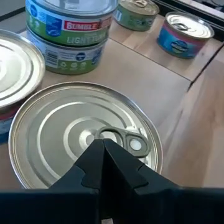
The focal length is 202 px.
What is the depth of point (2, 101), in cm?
11.9
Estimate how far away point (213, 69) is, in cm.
35.2
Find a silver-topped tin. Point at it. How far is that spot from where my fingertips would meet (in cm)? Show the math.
Where the fingertips would meet: at (104, 149), depth ≈ 11.0 cm
Silver-topped tin: at (72, 124), depth ≈ 11.9 cm
Ahead = object depth − fingertip depth = 11.9 − 11.0 = 0.9 cm
Right of the fingertips ≈ -1.8 cm
Down from the fingertips ≈ -1.3 cm
Straight-line distance = √(ahead² + right² + down²) = √(0.9² + (-1.8)² + (-1.3)²) = 2.4 cm
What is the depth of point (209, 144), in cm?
24.3
